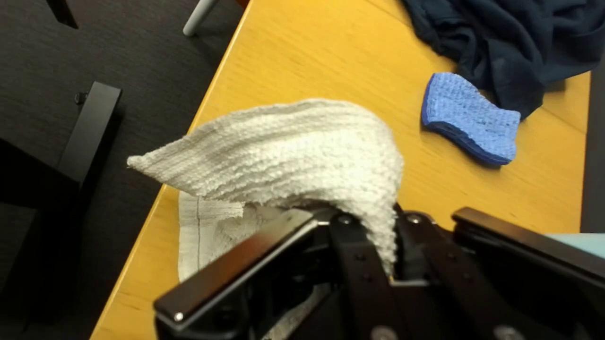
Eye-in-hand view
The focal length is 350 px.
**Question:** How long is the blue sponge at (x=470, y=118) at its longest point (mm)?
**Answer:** The longest measurement of the blue sponge at (x=470, y=118) is around 113 millimetres.

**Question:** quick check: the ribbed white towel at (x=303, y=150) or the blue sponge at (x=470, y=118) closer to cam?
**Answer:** In the comparison between the ribbed white towel at (x=303, y=150) and the blue sponge at (x=470, y=118), the closer to the camera is the ribbed white towel.

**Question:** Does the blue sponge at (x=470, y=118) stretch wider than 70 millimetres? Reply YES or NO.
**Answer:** NO.

